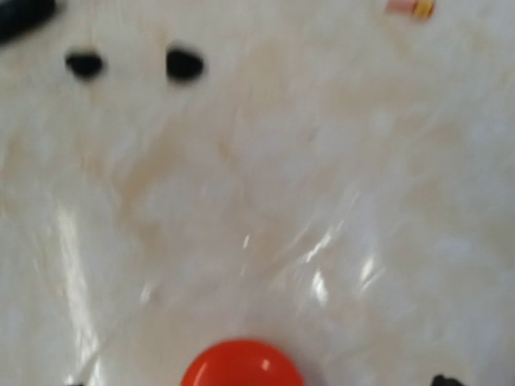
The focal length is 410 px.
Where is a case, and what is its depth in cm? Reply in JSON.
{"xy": [241, 367], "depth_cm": 15.3}
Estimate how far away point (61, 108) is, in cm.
23.5
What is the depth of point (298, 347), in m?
0.164
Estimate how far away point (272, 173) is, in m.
0.202
